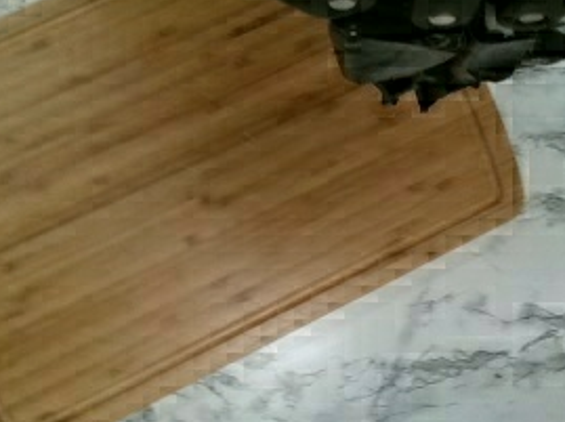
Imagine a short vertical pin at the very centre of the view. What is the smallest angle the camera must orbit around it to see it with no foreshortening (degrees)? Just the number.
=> 81
